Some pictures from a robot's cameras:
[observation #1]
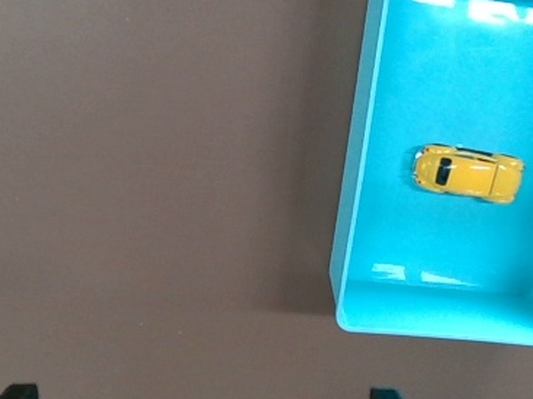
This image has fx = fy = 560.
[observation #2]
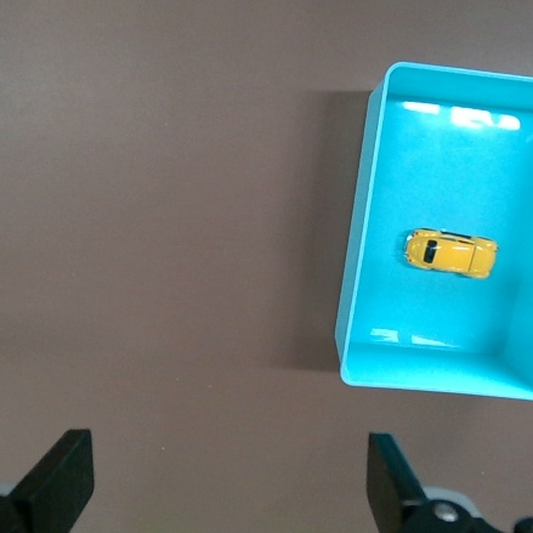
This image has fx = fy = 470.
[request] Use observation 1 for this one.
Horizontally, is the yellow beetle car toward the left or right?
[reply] right
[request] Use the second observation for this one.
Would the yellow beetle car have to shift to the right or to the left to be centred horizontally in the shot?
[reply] left
